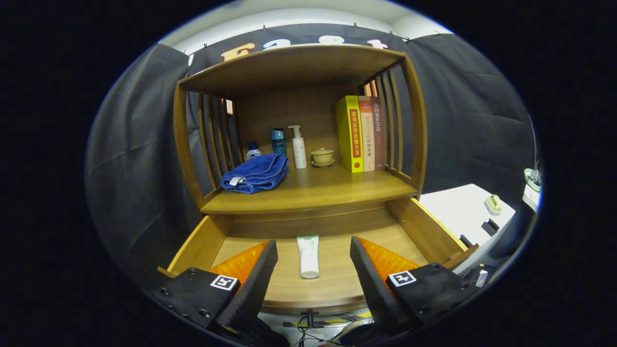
| the teal bottle seen at [278, 141] depth value | 56 cm |
| more distant of the small white bottle seen at [253, 152] / the countertop seen at [318, 190] | the small white bottle |
| the white tube seen at [308, 255] depth estimate | 30 cm |
| the white pump bottle seen at [298, 147] distance to camera | 59 cm |
